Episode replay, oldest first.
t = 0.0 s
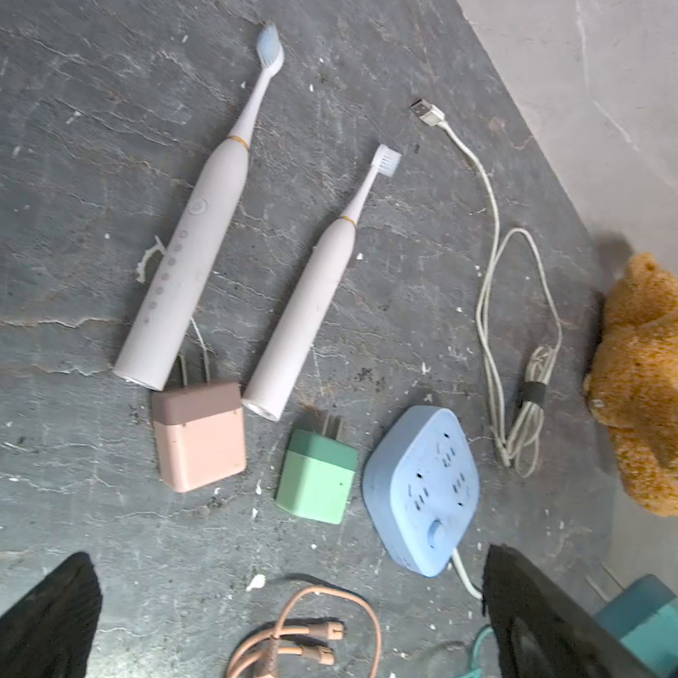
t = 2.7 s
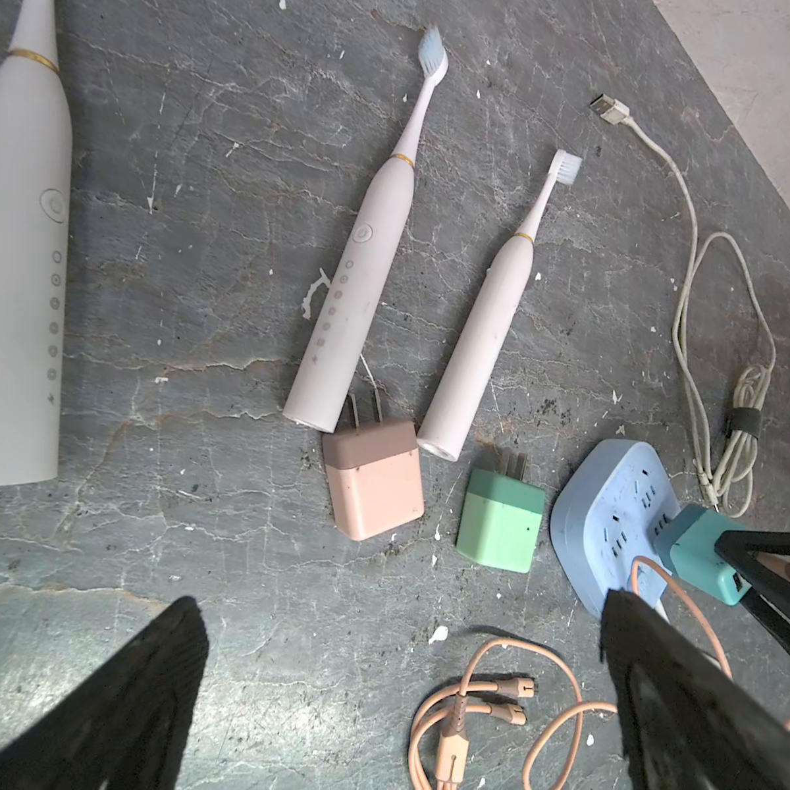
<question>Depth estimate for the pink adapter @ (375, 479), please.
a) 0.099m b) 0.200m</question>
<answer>b</answer>
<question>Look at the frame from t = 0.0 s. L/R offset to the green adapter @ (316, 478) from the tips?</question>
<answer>0.013m right</answer>
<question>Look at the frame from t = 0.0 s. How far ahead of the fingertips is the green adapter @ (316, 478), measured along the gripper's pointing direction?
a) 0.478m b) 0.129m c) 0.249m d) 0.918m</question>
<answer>b</answer>
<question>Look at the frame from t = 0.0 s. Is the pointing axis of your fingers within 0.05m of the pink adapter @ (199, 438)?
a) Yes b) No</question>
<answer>b</answer>
